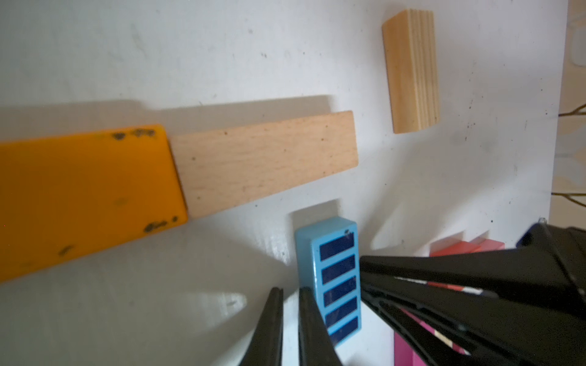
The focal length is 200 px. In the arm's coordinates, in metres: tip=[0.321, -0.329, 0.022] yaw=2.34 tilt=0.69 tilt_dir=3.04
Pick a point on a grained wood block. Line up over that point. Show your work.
Grained wood block: pixel (410, 69)
Going straight down, the gripper lands at: (288, 293)
Error right in the picture ≈ 0.065 m
Error up in the picture ≈ 0.106 m
Picture right, in the arm's axes = (cos(yaw), sin(yaw)) = (cos(2.34), sin(2.34)) = (-0.696, 0.718)
Picture up, in the arm's axes = (-sin(yaw), cos(yaw)) = (-0.718, -0.696)
Move = error right * picture right + error up * picture up = 0.065 * (-0.696, 0.718) + 0.106 * (-0.718, -0.696) = (-0.121, -0.027) m
Goal = tip + move = (0.321, -0.329) + (-0.121, -0.027) = (0.200, -0.356) m
Length of the move = sqrt((-0.121)^2 + (-0.027)^2) = 0.124 m
Lined up before moving (within 0.02 m)? 0.124 >= 0.02, so no
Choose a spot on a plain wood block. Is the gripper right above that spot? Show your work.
Plain wood block: pixel (266, 162)
Going straight down, the gripper lands at: (288, 293)
Error right in the picture ≈ -0.018 m
Error up in the picture ≈ 0.058 m
Picture right, in the arm's axes = (cos(yaw), sin(yaw)) = (cos(2.34), sin(2.34)) = (-0.696, 0.718)
Picture up, in the arm's axes = (-sin(yaw), cos(yaw)) = (-0.718, -0.696)
Move = error right * picture right + error up * picture up = -0.018 * (-0.696, 0.718) + 0.058 * (-0.718, -0.696) = (-0.029, -0.053) m
Goal = tip + move = (0.321, -0.329) + (-0.029, -0.053) = (0.292, -0.382) m
Length of the move = sqrt((-0.029)^2 + (-0.053)^2) = 0.060 m
Lined up (within 0.02 m)? 0.060 >= 0.02, so no
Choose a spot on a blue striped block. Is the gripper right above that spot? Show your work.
Blue striped block: pixel (336, 278)
Going straight down, the gripper lands at: (288, 293)
Error right in the picture ≈ 0.017 m
Error up in the picture ≈ 0.009 m
Picture right, in the arm's axes = (cos(yaw), sin(yaw)) = (cos(2.34), sin(2.34)) = (-0.696, 0.718)
Picture up, in the arm's axes = (-sin(yaw), cos(yaw)) = (-0.718, -0.696)
Move = error right * picture right + error up * picture up = 0.017 * (-0.696, 0.718) + 0.009 * (-0.718, -0.696) = (-0.018, 0.006) m
Goal = tip + move = (0.321, -0.329) + (-0.018, 0.006) = (0.303, -0.323) m
Length of the move = sqrt((-0.018)^2 + 0.006^2) = 0.019 m
Lined up (within 0.02 m)? 0.019 < 0.02, so yes
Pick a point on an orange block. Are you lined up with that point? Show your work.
Orange block: pixel (88, 196)
Going straight down, the gripper lands at: (288, 293)
Error right in the picture ≈ -0.066 m
Error up in the picture ≈ 0.048 m
Picture right, in the arm's axes = (cos(yaw), sin(yaw)) = (cos(2.34), sin(2.34)) = (-0.696, 0.718)
Picture up, in the arm's axes = (-sin(yaw), cos(yaw)) = (-0.718, -0.696)
Move = error right * picture right + error up * picture up = -0.066 * (-0.696, 0.718) + 0.048 * (-0.718, -0.696) = (0.011, -0.081) m
Goal = tip + move = (0.321, -0.329) + (0.011, -0.081) = (0.332, -0.410) m
Length of the move = sqrt(0.011^2 + (-0.081)^2) = 0.082 m
Lined up (within 0.02 m)? 0.082 >= 0.02, so no
